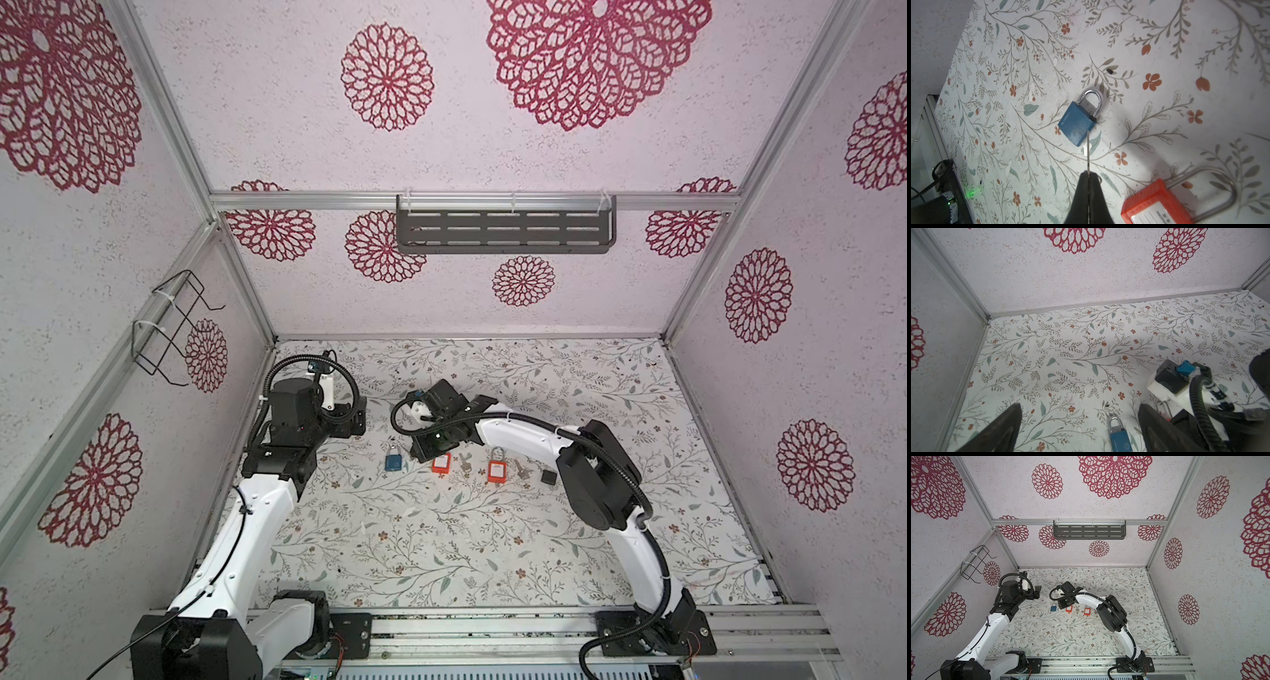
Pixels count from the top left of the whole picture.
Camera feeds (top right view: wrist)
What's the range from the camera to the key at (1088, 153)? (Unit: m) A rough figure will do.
About 0.15 m.
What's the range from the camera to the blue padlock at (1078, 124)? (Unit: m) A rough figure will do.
About 0.14 m.
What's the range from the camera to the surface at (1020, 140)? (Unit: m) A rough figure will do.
About 0.20 m.
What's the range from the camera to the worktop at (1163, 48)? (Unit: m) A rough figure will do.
About 0.12 m.
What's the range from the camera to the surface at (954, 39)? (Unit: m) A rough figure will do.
About 0.34 m.
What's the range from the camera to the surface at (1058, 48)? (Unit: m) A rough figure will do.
About 0.17 m.
